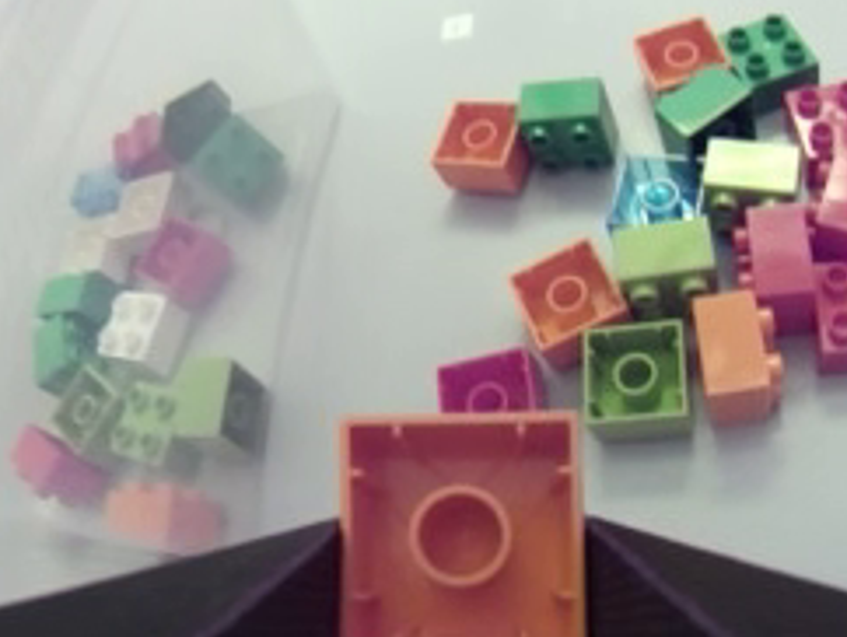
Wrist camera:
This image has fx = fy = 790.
**Question:** Between the magenta brick located at (x=488, y=383) and the lime-green duplo brick located at (x=659, y=250), which has the larger pixel column number, counting from the image's left edge: the magenta brick located at (x=488, y=383) or the lime-green duplo brick located at (x=659, y=250)?
**Answer:** The lime-green duplo brick.

**Question:** Suppose a calibration error shifted a marker from the orange brick located at (x=460, y=484) to the lime-green duplo brick located at (x=659, y=250). In which direction is the shift, right or left?
**Answer:** Right.

**Question:** If an editor dragged the two together until they overlapped, respecting occlusion by depth, which of the pink brick located at (x=778, y=225) or the orange brick located at (x=460, y=484) would stay fully visible?
**Answer:** The orange brick.

**Question:** The arm must reach the magenta brick located at (x=488, y=383), starting from the pink brick located at (x=778, y=225); which direction across the image is that, right or left?
**Answer:** Left.

**Question:** To crop this photo so the pink brick located at (x=778, y=225) is cut out but the orange brick located at (x=460, y=484) stays in, which side should be trimmed: right or left?
**Answer:** Right.

**Question:** If this photo were flipped upside down, would the orange brick located at (x=460, y=484) appear below the pink brick located at (x=778, y=225)?
**Answer:** No.

